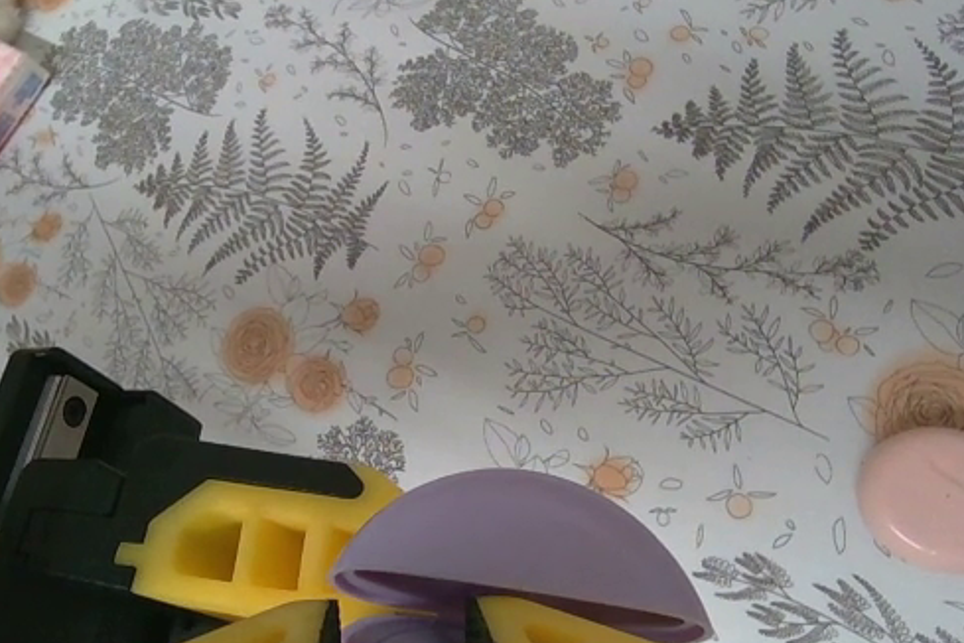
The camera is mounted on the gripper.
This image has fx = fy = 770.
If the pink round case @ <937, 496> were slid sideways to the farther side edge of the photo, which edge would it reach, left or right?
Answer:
left
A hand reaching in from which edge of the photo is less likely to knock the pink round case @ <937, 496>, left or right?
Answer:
left
